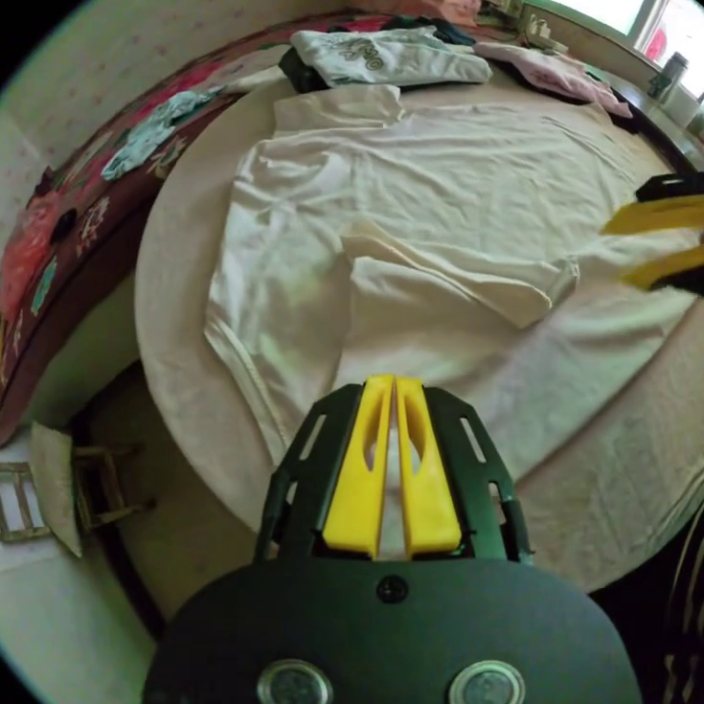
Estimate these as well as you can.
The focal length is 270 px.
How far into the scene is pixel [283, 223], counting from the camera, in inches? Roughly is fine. It's about 9 inches away.
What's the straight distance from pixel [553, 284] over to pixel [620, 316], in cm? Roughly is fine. Around 9 centimetres.
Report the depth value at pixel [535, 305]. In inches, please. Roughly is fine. Roughly 7 inches from the viewpoint.
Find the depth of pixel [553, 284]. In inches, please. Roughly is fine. The depth is 7 inches.
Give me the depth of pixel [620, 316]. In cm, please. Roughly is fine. Depth: 17 centimetres.
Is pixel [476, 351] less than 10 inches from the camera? yes
